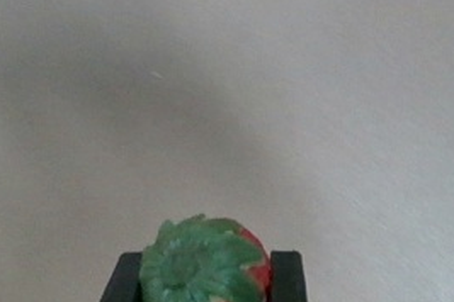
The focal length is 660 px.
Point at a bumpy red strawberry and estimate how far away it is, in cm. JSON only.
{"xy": [204, 277], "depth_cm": 13.8}
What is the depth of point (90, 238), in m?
0.312
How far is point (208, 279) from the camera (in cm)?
13.7
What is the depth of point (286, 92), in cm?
31.6
